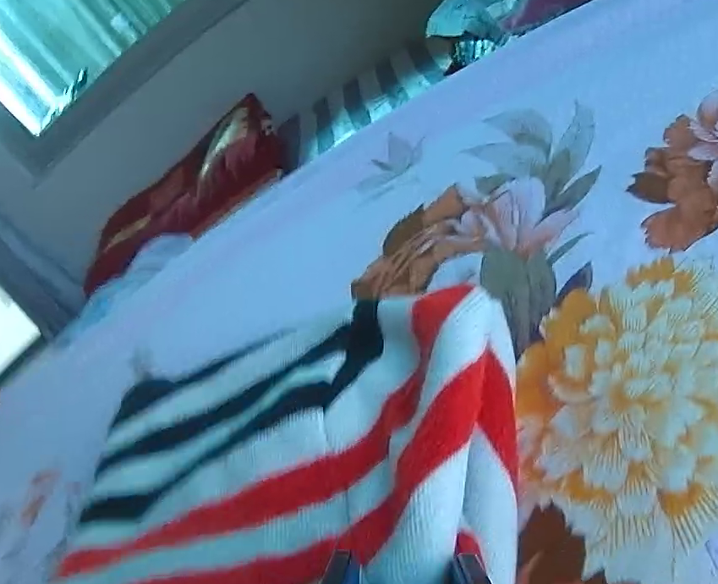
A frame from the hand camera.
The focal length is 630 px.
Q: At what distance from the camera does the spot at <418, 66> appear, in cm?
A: I'd estimate 150.7 cm.
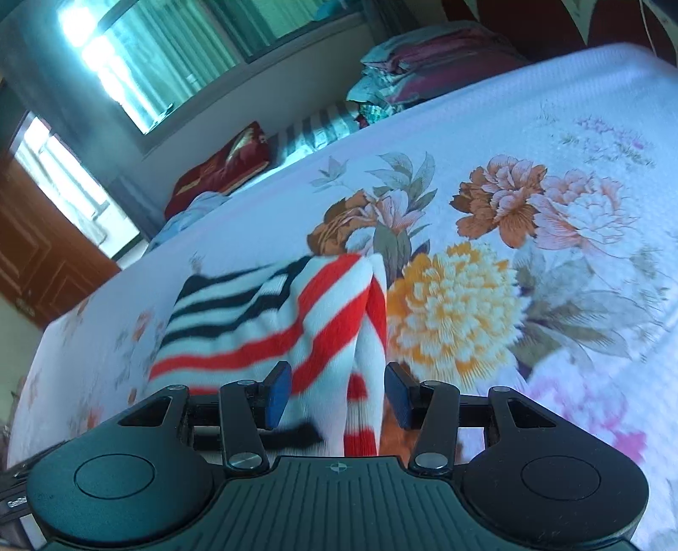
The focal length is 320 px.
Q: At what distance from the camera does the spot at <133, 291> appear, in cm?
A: I'd estimate 51.9 cm.
